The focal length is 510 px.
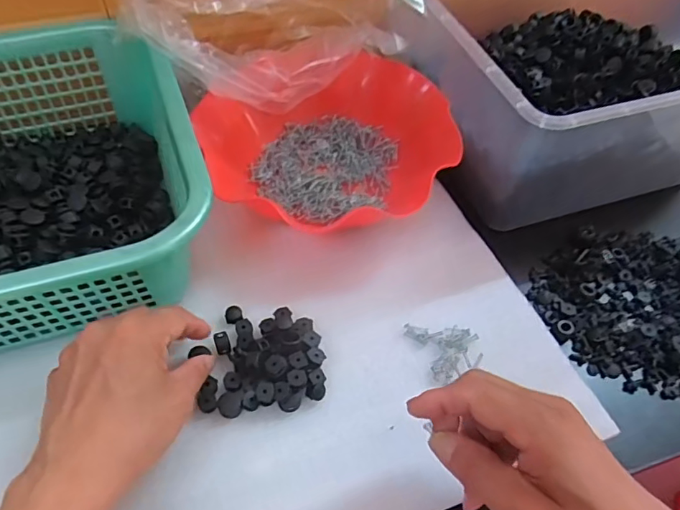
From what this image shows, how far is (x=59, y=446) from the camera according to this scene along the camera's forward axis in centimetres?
25.2

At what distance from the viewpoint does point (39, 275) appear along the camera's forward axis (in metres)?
0.297

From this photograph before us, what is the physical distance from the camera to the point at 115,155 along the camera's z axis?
0.478m

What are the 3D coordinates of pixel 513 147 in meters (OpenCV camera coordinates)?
(0.135, -0.080, 0.415)

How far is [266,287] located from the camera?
43.9 cm

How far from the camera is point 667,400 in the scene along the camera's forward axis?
1.280 feet

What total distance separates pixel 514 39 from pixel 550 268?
0.274m

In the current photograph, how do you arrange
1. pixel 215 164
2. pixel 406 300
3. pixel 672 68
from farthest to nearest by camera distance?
pixel 672 68, pixel 215 164, pixel 406 300

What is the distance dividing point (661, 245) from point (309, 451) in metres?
0.373

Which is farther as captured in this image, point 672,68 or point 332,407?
point 672,68

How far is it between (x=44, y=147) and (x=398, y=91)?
1.125 ft

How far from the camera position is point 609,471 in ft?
0.796

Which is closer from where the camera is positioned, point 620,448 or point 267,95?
point 620,448

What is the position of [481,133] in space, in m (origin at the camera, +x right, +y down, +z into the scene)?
(0.123, -0.102, 0.465)

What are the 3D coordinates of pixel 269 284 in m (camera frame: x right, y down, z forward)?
(-0.061, 0.028, 0.441)

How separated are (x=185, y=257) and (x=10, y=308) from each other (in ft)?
0.396

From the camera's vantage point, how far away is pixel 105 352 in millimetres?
280

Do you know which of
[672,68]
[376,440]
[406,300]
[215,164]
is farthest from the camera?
[672,68]

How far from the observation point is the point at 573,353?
41.2 centimetres

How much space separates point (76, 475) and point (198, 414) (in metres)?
0.110

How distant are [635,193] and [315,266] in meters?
0.324

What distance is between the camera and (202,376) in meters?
0.339

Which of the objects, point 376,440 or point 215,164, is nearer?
point 376,440
